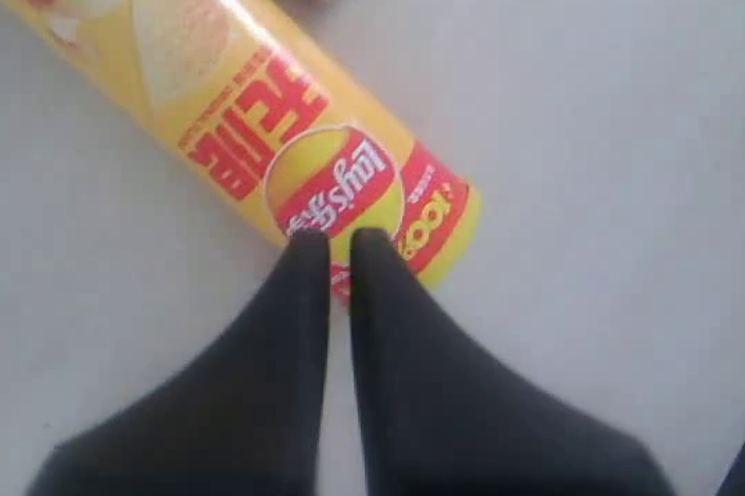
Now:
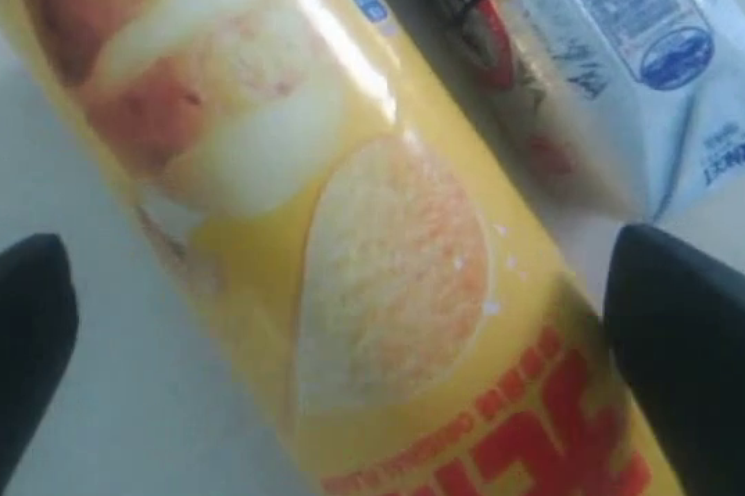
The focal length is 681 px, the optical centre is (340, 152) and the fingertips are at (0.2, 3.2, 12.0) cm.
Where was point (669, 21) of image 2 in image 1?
out of view
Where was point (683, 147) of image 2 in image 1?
out of view
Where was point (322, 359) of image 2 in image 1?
[155, 76]
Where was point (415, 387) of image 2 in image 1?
[203, 77]
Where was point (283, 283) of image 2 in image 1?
[126, 44]
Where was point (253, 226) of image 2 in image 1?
[103, 19]
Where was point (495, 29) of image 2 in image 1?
out of view
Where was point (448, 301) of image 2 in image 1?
[210, 35]
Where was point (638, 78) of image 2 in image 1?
out of view
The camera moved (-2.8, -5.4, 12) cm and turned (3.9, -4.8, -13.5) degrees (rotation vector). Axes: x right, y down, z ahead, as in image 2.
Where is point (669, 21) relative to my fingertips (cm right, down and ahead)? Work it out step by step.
In image 1: out of view, so can't triangulate
Estimated depth ≈ 12.7 cm
Right of the camera = (x - centre x) × depth / focal length = (669 - 340) × 12.7 / 681 = 6.1 cm
Down from the camera = (y - centre y) × depth / focal length = (21 - 152) × 12.7 / 681 = -2.4 cm
From the fingertips = (right, down, depth) - fingertips = (6.1, -2.4, 12.7) - (0.2, 3.2, 12.0) = (5.9, -5.6, 0.7) cm
Between the fingers? no
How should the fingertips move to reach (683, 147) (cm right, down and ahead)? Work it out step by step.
In image 1: out of view, so can't triangulate
Estimated depth ≈ 12.5 cm
Right of the camera = (x - centre x) × depth / focal length = (683 - 340) × 12.5 / 681 = 6.3 cm
Down from the camera = (y - centre y) × depth / focal length = (147 - 152) × 12.5 / 681 = -0.1 cm
From the fingertips = (right, down, depth) - fingertips = (6.3, -0.1, 12.5) - (0.2, 3.2, 12.0) = (6.1, -3.3, 0.5) cm
Between the fingers? no
